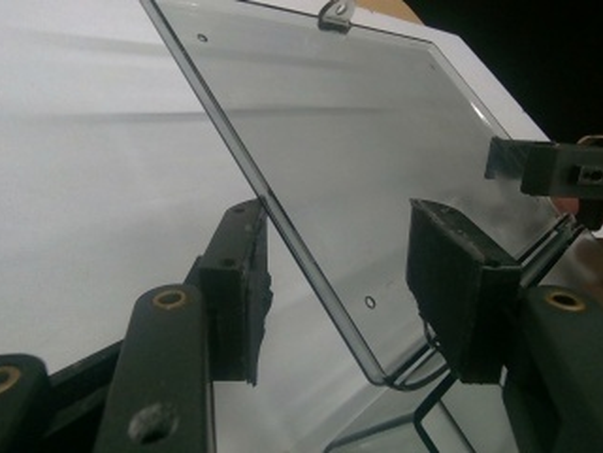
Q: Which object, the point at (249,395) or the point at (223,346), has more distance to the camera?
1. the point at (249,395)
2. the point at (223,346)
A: 1
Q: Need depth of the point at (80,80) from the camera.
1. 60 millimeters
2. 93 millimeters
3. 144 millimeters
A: 3
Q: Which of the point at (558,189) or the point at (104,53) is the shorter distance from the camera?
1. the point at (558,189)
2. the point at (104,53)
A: 2
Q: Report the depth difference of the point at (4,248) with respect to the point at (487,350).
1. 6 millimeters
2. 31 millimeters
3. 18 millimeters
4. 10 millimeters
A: 2
